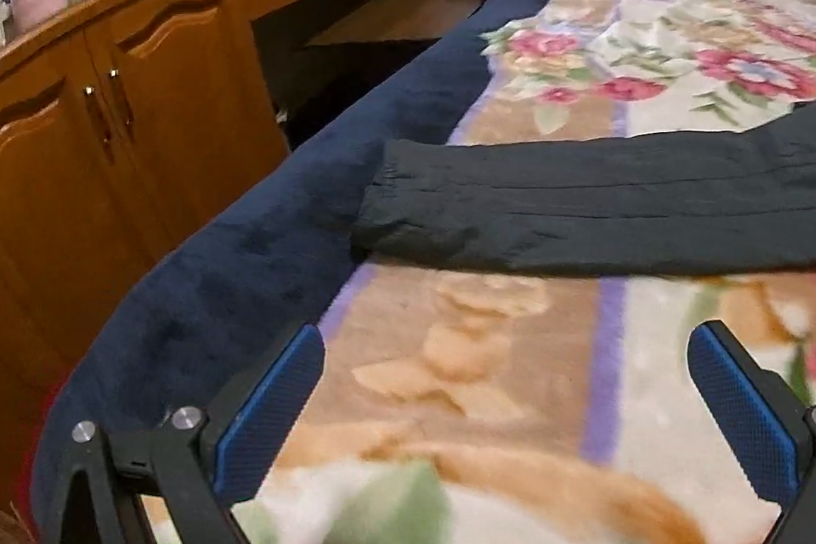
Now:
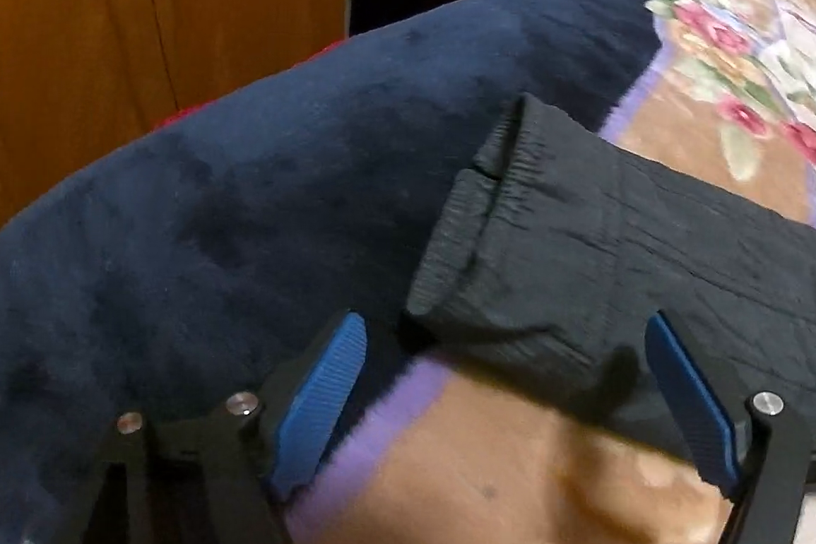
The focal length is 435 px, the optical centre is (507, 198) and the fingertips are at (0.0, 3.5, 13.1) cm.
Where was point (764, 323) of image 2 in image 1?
[543, 193]
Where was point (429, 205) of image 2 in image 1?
[354, 207]
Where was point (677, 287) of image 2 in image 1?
[482, 193]
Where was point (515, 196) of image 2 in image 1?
[389, 184]
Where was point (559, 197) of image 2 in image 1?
[410, 177]
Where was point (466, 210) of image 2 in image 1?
[370, 200]
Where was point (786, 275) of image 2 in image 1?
[565, 167]
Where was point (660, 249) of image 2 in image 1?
[468, 179]
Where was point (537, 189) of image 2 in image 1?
[398, 177]
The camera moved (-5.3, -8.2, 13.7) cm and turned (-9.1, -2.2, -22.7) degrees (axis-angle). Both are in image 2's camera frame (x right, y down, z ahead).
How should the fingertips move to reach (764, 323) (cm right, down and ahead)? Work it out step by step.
Same point in image 1: (543, 193)
Lens distortion: too large to triangulate
Depth ≈ 14.0 cm
Right of the camera ≈ 9.8 cm
Down from the camera ≈ 4.8 cm
Offset = (right, down, depth) - fingertips = (9.8, 4.8, 14.0) - (0.0, 3.5, 13.1) = (9.8, 1.3, 0.9) cm
Between the fingers? no
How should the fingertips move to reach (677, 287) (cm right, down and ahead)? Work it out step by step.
Same point in image 1: (482, 193)
Lens distortion: small
With the camera's turn undone = (482, 193) rotated by (9.1, 2.2, 22.7) degrees = (516, 119)
Disparity in y = 119 - 287 = -168 px
Pixels from centre = 119 - 198 = -79 px
Depth = (focal length · move down - pixels from centre · move ahead) / disparity = (435 · (-8.2) - (-79) · 13.7) / (-168) = (-3567 - (-1082.3)) / (-168) = -2484.7 / (-168) = 14.8 cm
Right of the camera ≈ 6.2 cm
Down from the camera ≈ 3.3 cm
Offset = (right, down, depth) - fingertips = (6.2, 3.3, 14.8) - (0.0, 3.5, 13.1) = (6.2, -0.2, 1.7) cm
Between the fingers? no
